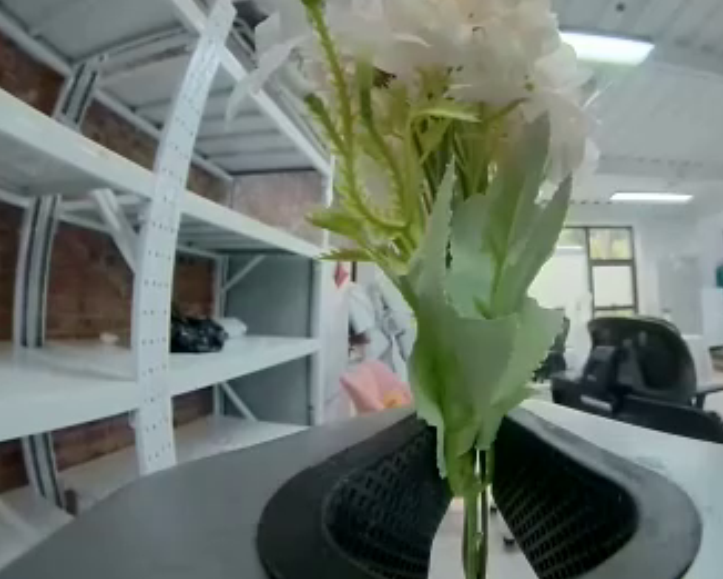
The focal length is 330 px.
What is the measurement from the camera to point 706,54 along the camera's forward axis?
3.468ft

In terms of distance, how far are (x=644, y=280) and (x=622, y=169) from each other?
2131 millimetres

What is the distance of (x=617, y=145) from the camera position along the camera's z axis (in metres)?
2.539

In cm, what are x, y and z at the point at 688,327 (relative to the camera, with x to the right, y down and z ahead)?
(483.9, 79.5, 357.6)

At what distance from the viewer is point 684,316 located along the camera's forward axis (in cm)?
361.1

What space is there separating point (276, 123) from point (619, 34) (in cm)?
162.9

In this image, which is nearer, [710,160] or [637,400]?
[637,400]

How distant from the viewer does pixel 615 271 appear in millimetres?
4168

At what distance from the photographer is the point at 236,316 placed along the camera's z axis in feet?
5.931

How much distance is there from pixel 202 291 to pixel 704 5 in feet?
10.432

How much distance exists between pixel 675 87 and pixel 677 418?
2713 mm

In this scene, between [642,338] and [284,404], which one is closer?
[642,338]

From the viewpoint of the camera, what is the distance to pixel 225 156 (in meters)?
1.562

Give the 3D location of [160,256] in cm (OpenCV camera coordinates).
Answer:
(-44.0, -6.1, 72.5)

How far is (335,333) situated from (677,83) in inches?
117.83

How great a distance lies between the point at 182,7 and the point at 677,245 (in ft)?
20.073

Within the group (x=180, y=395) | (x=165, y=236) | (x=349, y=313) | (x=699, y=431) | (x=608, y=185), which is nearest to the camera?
(x=699, y=431)

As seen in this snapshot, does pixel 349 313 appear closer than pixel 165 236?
No

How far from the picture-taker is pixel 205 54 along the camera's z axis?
28.57 inches

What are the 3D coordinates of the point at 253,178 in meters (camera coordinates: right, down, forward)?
(-0.609, -0.588, 1.823)

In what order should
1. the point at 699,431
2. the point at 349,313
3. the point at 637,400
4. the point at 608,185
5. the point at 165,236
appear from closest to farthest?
the point at 699,431
the point at 637,400
the point at 165,236
the point at 349,313
the point at 608,185

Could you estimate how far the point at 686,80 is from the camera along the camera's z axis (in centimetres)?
138.7

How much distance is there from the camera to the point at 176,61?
0.868 m
